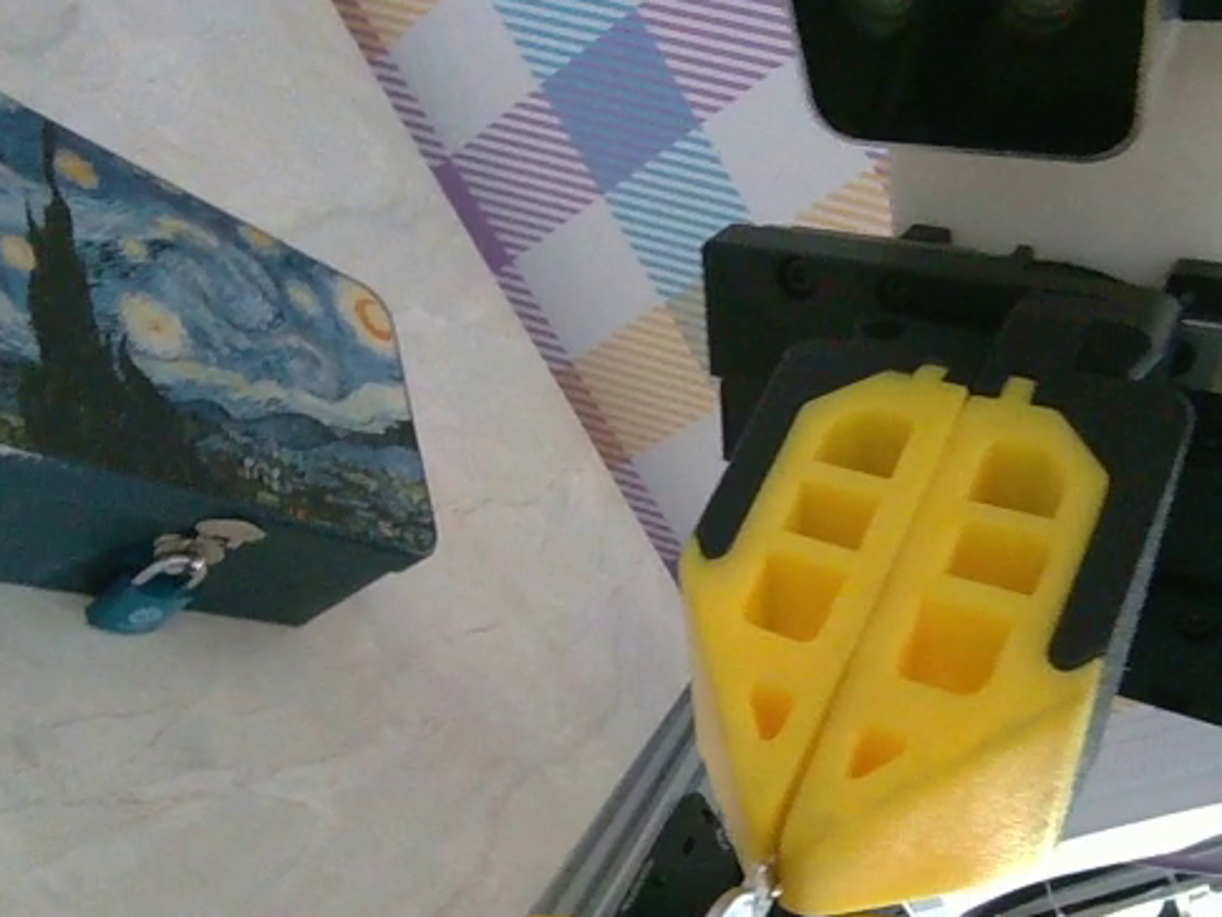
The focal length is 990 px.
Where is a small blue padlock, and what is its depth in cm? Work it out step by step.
Position in the image: (142, 603)
Edges: (96, 626), (208, 567)
Apparent size = √((208 - 96)² + (626 - 567)²) = 127 px
Physical size ≈ 4.2 cm
Depth = focal length · physical size / apparent size = 990 · 4.2 / 127 = 32.7 cm
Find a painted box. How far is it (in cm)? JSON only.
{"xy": [132, 366], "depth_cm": 29.6}
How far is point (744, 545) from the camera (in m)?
0.12
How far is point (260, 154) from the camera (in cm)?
52.1
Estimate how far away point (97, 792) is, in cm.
31.0
